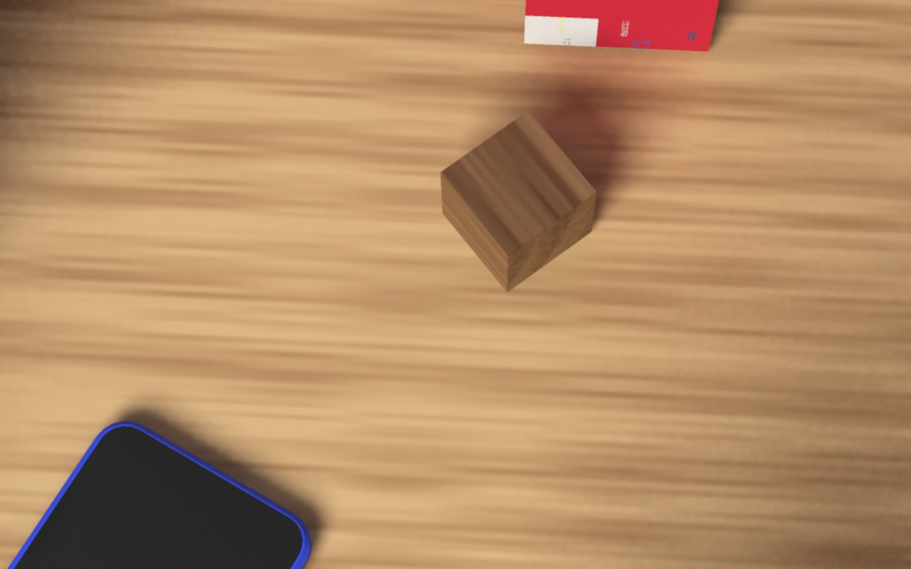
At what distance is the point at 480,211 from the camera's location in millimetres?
656

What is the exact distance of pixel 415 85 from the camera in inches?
27.71

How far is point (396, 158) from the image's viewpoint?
0.696 m

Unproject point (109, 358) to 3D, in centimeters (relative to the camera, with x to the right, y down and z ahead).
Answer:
(-9.9, 2.1, 67.6)

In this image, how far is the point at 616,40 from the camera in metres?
0.702

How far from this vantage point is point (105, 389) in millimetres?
673

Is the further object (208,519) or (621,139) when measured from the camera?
(621,139)

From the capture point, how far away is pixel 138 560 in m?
0.647

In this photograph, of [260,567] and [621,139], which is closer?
[260,567]

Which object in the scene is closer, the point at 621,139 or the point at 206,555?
the point at 206,555

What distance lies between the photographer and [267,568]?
25.44 inches

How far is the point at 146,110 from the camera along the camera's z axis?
70.2 cm

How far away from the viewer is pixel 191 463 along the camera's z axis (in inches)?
25.85

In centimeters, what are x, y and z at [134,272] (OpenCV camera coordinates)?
(-9.3, -0.4, 68.5)

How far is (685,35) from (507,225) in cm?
8.9

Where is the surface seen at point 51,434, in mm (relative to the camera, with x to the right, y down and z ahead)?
(-115, 43, 669)

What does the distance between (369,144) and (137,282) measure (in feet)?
0.261

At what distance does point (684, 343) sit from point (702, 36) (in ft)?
0.304

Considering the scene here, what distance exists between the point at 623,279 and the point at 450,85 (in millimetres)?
79

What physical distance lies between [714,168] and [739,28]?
47mm
